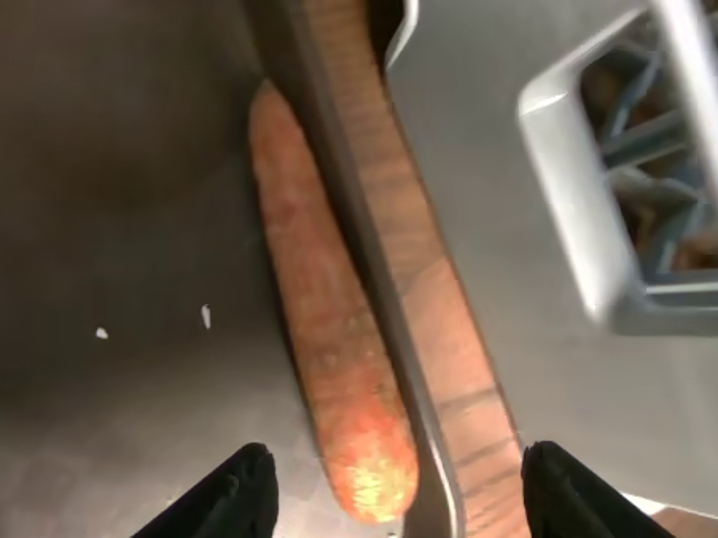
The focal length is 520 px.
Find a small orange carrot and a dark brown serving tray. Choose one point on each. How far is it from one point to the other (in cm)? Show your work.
Small orange carrot: at (336, 366), depth ≈ 14.0 cm
Dark brown serving tray: at (72, 239), depth ≈ 14.1 cm
Difference in the image plane ≈ 8.1 cm
Depth difference = 14.1 - 14.0 = 0.1 cm
Straight-line distance = √(difference in the image plane² + depth difference²) = √(8.1² + 0.1²) = 8.1 cm
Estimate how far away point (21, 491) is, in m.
0.13
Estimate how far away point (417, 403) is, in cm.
15.8
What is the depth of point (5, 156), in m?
0.14
